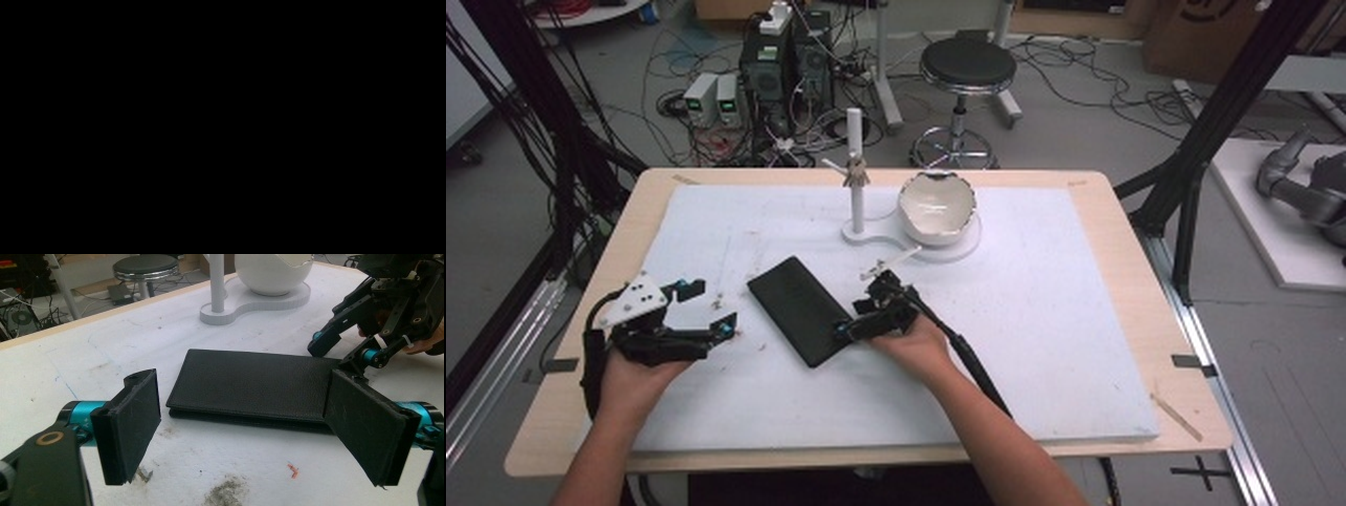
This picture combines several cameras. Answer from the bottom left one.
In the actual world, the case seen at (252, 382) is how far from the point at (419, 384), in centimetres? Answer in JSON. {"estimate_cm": 18.9}
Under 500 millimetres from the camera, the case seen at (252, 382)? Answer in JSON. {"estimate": true}
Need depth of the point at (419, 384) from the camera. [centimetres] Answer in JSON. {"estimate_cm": 24.7}
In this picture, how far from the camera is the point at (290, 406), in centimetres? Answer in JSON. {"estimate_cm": 19.9}
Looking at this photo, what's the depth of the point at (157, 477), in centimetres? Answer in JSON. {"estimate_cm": 16.8}
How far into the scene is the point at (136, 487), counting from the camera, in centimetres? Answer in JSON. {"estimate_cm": 16.2}
